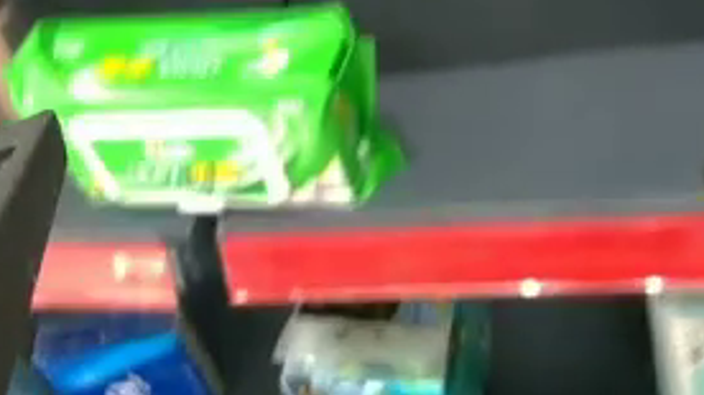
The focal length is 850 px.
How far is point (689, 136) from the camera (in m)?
0.458
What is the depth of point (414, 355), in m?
0.645
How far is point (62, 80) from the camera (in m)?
0.457
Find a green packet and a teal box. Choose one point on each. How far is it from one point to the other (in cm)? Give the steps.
Green packet: pixel (212, 103), depth ≈ 42.5 cm
Teal box: pixel (383, 375), depth ≈ 63.6 cm
Offset in the image plane ≈ 21.0 cm
Depth offset = 63.6 - 42.5 = 21.1 cm
Total distance = sqrt(offset in the image plane^2 + depth offset^2) = sqrt(21.0^2 + 21.1^2) = 29.8 cm
